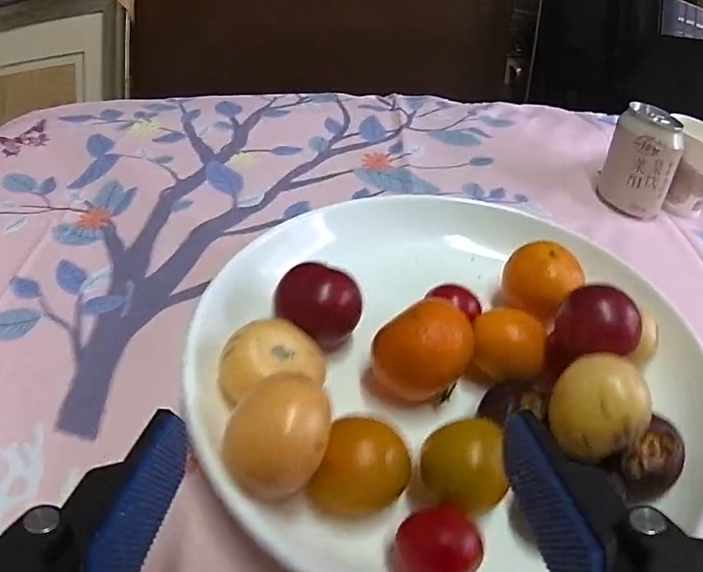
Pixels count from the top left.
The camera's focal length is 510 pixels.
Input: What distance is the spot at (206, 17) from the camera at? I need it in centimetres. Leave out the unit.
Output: 92.7
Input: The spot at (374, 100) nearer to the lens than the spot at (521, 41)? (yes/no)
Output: Yes
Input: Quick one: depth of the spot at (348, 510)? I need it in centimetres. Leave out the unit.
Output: 16.4
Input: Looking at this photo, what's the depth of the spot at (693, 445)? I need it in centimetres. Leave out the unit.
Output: 18.9
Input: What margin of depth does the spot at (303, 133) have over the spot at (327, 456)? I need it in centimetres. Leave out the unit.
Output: 28.3
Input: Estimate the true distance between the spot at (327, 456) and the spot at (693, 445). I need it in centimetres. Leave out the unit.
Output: 16.9
